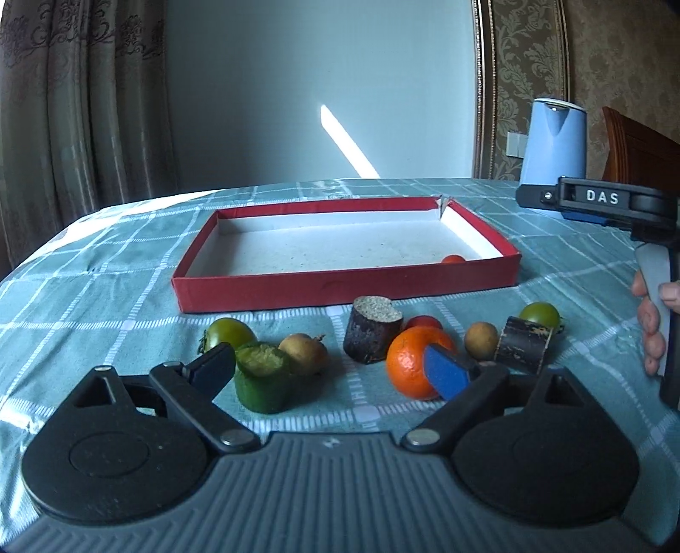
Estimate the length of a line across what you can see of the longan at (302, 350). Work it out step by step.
True span ≈ 2.6 cm
Edges: (298, 333), (309, 375)
Apparent span = √((309 − 298)² + (375 − 333)²) = 43 px
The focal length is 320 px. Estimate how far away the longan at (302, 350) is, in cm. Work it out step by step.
Depth = focal length × true span ÷ apparent span = 320 × 2.6 ÷ 43 = 19.3 cm
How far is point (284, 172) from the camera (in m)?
1.210
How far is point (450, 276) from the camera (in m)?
0.258
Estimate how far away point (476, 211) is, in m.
0.493
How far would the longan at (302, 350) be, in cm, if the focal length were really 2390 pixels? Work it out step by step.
Depth = focal length × true span ÷ apparent span = 2390 × 2.6 ÷ 43 = 144.5 cm
